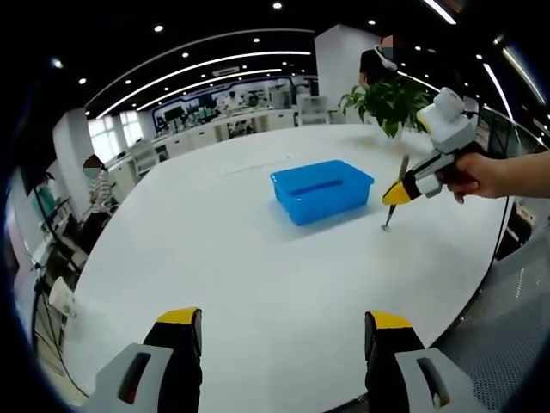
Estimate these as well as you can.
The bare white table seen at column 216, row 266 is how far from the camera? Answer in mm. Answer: 247 millimetres
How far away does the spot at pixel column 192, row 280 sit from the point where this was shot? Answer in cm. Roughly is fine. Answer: 23 centimetres
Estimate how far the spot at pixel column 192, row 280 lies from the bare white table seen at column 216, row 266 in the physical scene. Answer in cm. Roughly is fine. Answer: 4 centimetres
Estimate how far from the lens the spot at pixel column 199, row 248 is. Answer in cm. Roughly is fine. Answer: 28 centimetres
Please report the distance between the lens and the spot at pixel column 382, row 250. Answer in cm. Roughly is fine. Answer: 24 centimetres
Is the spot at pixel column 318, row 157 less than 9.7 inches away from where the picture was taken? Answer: no
